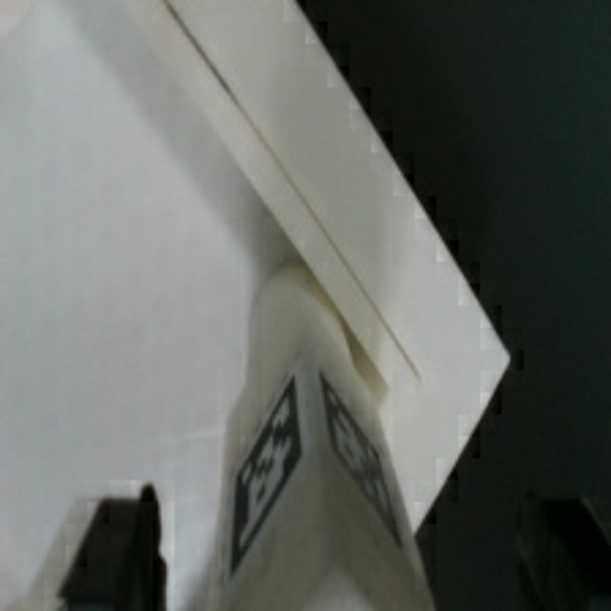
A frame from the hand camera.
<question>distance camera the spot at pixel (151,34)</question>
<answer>roughly 10.7 cm</answer>
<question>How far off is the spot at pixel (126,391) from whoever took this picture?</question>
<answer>roughly 14.6 cm</answer>
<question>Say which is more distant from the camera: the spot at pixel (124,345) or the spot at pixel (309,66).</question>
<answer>the spot at pixel (124,345)</answer>
